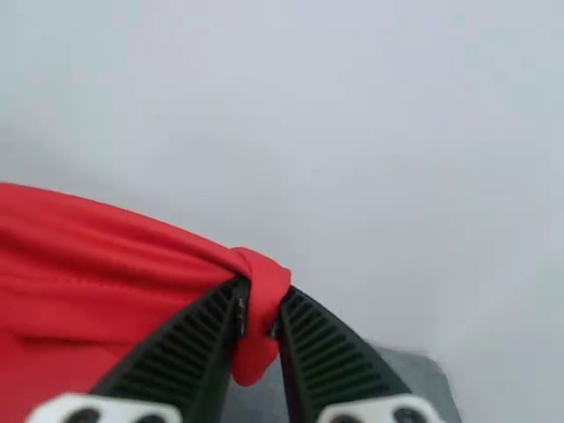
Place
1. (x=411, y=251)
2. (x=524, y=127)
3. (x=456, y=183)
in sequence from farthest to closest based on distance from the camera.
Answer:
(x=411, y=251), (x=456, y=183), (x=524, y=127)

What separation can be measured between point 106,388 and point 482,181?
1.419ft

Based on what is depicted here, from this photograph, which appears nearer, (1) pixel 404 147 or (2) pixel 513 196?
(1) pixel 404 147

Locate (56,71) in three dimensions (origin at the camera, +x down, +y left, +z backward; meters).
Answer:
(-0.119, 0.199, -0.339)

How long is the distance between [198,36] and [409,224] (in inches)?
11.81

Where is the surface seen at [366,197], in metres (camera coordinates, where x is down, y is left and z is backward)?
(-0.016, -0.083, -0.438)

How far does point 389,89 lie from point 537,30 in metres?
0.124

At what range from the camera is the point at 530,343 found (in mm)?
492

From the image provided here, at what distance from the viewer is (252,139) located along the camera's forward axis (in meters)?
0.386

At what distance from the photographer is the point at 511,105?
36.8 centimetres

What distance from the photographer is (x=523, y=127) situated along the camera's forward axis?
384mm

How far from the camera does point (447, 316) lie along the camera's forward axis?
0.586 meters

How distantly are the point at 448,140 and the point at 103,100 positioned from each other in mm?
326

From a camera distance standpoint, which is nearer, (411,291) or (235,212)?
(235,212)

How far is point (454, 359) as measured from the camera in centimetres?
59.6

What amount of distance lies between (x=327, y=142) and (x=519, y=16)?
0.613ft

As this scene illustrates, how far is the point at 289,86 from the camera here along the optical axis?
354mm

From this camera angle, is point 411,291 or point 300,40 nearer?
point 300,40

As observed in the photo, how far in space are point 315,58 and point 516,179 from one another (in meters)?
0.257

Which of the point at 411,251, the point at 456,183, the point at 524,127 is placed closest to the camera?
the point at 524,127

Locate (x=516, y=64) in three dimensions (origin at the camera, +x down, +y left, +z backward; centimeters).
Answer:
(-12.6, -19.4, -34.1)

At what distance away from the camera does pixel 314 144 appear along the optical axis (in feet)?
1.287

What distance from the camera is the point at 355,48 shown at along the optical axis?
1.104 feet
